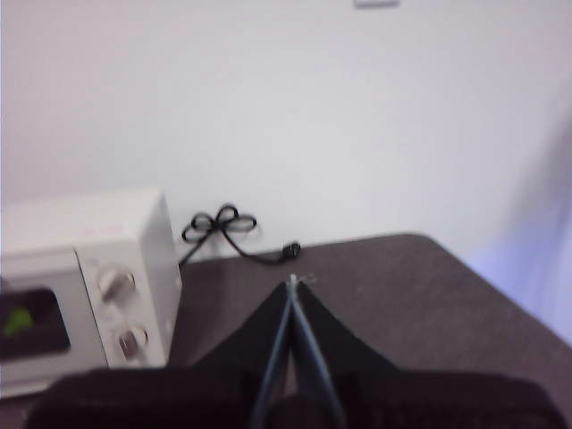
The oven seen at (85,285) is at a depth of 43.6 cm.
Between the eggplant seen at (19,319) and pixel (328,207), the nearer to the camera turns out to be the eggplant seen at (19,319).
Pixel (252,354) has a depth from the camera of 8.4 cm.
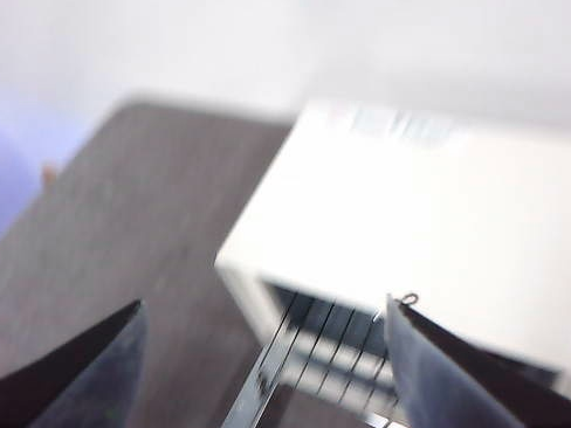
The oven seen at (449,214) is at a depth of 44.8 cm.
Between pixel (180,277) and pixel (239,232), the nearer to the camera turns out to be pixel (239,232).
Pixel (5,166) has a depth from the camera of 144.7 cm.
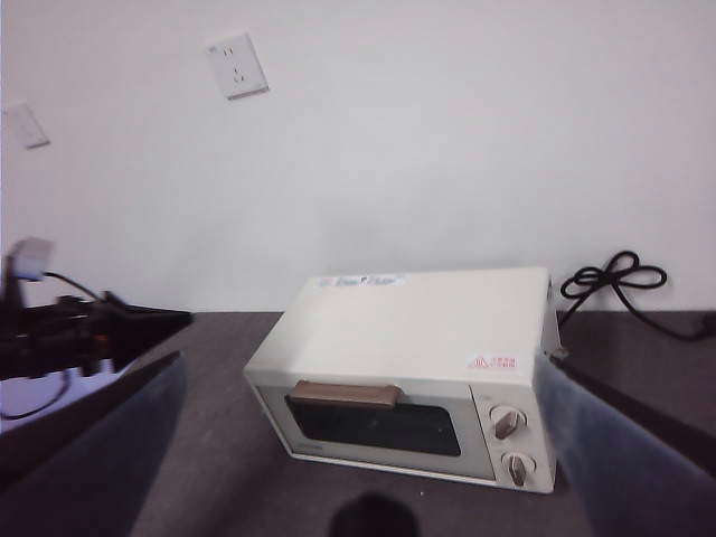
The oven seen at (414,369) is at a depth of 55.3 cm.
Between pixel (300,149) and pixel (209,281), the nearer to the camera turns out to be pixel (300,149).
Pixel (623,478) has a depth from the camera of 9.7 cm.
